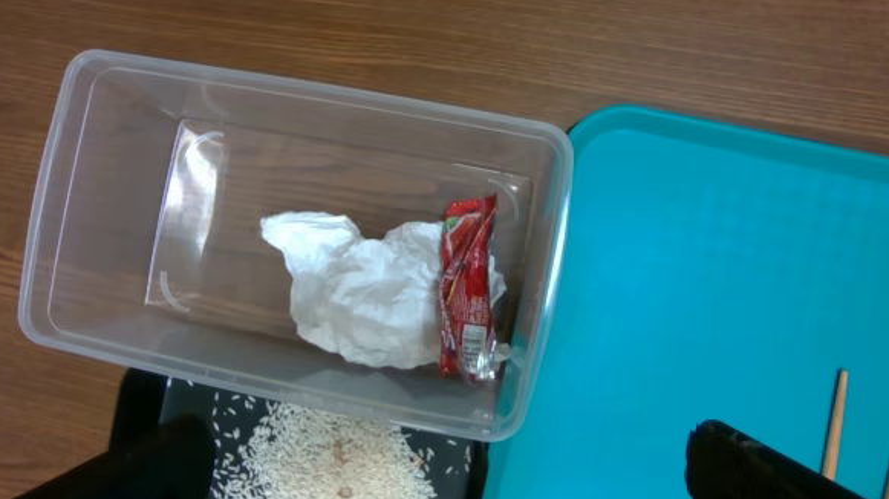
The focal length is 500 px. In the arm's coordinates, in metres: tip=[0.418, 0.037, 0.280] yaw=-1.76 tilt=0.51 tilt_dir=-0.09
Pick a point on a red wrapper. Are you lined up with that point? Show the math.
Red wrapper: pixel (470, 216)
Going straight down, the gripper lands at: (470, 330)
Error right in the picture ≈ -0.001 m
Error up in the picture ≈ 0.079 m
Picture right, in the arm's axes = (cos(yaw), sin(yaw)) = (cos(-1.76), sin(-1.76)) = (-0.188, -0.982)
Picture up, in the arm's axes = (-sin(yaw), cos(yaw)) = (0.982, -0.188)
Move = error right × picture right + error up × picture up = -0.001 × (-0.188, -0.982) + 0.079 × (0.982, -0.188) = (0.078, -0.014) m
New position = tip + move = (0.418, 0.037) + (0.078, -0.014) = (0.496, 0.023) m
Length of the move = √(0.078² + (-0.014)²) = 0.079 m
Lined up (within 0.02 m)? 0.079 ≥ 0.02, so no
